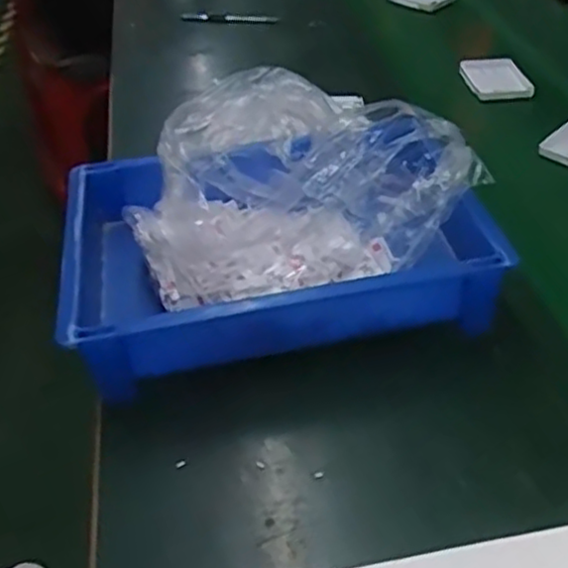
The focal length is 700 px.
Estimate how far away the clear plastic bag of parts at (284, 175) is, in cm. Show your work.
Edge pixels: (126, 222), (480, 159)
True size ≈ 26.6 cm
Size in pixels = √((480 - 126)² + (222 - 159)²) = 360 px
Distance = focal length × true size / size in pixels = 700 × 26.6 / 360 = 51.7 cm
